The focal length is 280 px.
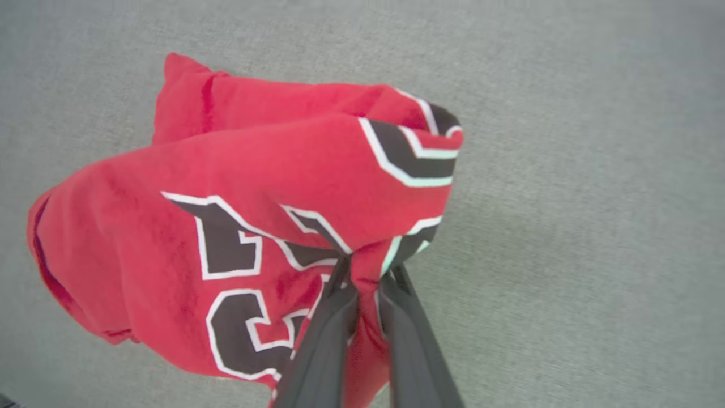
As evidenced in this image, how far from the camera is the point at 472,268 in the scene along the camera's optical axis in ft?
0.566

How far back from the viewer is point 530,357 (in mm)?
166

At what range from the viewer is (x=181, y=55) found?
0.196m

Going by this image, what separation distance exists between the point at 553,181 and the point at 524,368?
11.8cm

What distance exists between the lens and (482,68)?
192 millimetres

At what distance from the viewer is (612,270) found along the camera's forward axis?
0.566ft

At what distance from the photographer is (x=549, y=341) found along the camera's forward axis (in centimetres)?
16.7

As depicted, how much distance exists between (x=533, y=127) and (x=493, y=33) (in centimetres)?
7.5

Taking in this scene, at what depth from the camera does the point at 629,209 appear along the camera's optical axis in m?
0.178

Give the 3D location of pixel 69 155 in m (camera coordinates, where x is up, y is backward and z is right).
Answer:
(0.035, -0.190, -0.207)

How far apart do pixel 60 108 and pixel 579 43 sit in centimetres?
38.7

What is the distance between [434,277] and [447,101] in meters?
0.116

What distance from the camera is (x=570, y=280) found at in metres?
0.171

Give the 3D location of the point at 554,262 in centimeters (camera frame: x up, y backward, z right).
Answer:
(-3.6, -17.3, 12.1)

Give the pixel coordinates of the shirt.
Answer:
(226, 226)
